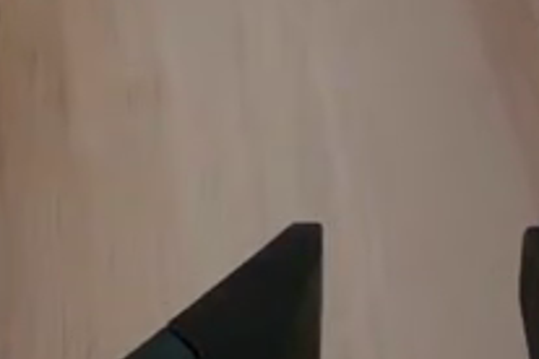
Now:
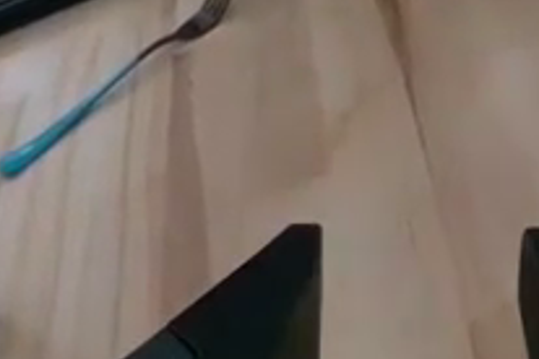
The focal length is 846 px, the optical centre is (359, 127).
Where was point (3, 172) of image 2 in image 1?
out of view
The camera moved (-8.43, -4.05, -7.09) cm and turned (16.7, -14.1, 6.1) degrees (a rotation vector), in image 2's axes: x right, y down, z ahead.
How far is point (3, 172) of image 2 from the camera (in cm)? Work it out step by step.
Match in image 1: out of view, so can't triangulate
Depth ≈ 51.5 cm
